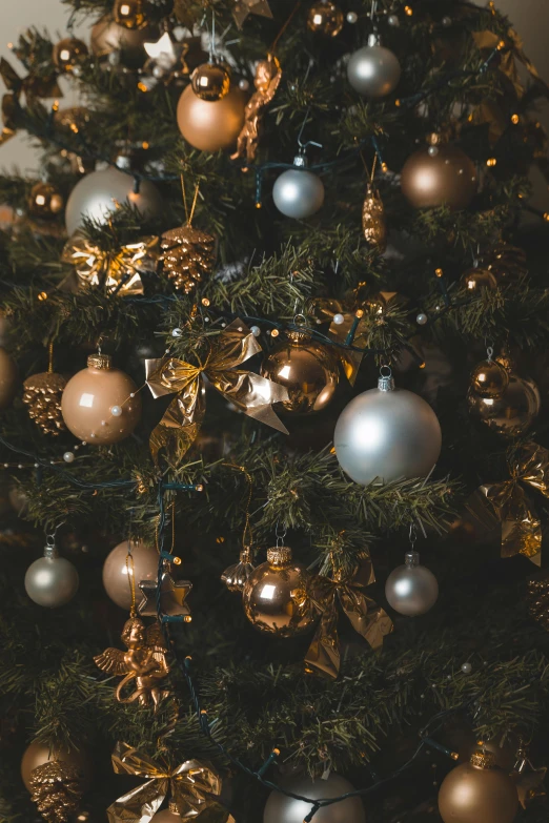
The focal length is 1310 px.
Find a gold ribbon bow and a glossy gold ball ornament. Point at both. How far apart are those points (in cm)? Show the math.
Gold ribbon bow: at (221, 379), depth ≈ 98.6 cm
Glossy gold ball ornament: at (279, 595), depth ≈ 98.4 cm
Offset across the image ≈ 16.8 cm
Depth offset = 98.6 - 98.4 = 0.2 cm
Distance = √(offset across the image² + depth offset²) = √(16.8² + 0.2²) = 16.8 cm
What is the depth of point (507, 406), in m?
1.06
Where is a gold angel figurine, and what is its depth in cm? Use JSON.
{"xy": [258, 107], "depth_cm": 103.3}
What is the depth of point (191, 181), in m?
1.03
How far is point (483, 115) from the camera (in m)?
1.09
